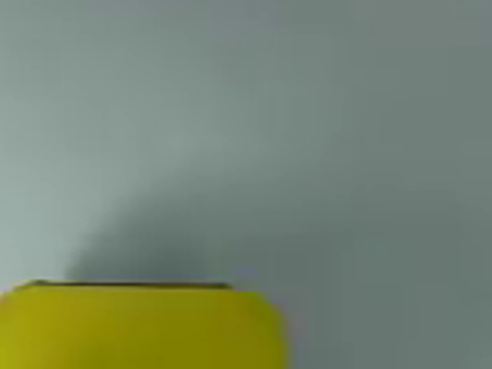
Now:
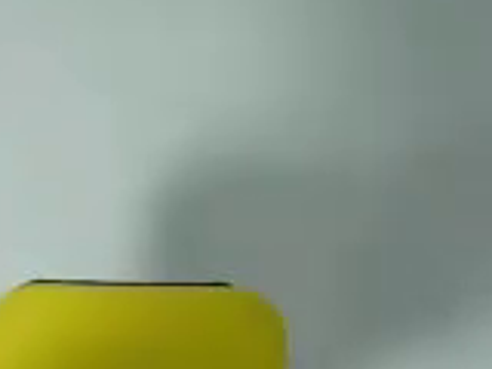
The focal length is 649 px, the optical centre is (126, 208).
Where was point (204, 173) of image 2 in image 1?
out of view
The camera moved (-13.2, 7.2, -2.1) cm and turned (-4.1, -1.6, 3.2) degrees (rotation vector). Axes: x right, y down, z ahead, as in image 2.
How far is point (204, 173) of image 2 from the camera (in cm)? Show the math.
Same point in image 1: out of view, so can't triangulate
Depth by eye ≈ 17.7 cm
